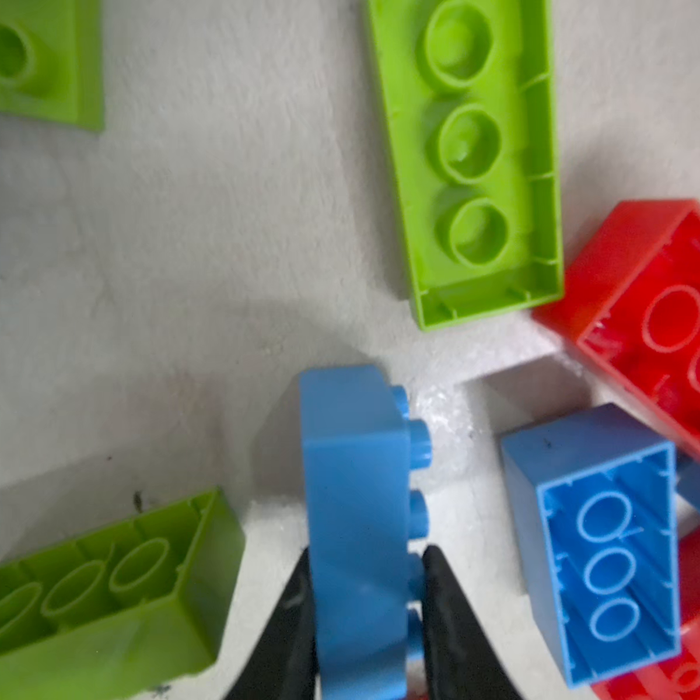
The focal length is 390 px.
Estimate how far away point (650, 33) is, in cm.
8.4
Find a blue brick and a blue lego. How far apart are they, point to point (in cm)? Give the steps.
Blue brick: pixel (363, 443), depth ≈ 6.8 cm
Blue lego: pixel (588, 468), depth ≈ 8.6 cm
Difference across the image ≈ 5.0 cm
Depth difference = 8.6 - 6.8 = 1.8 cm
Total distance = √(difference across the image² + depth difference²) = √(5.0² + 1.8²) = 5.3 cm
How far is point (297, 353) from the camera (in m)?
0.096
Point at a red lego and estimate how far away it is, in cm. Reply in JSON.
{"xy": [667, 314], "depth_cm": 8.3}
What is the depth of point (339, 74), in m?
0.080
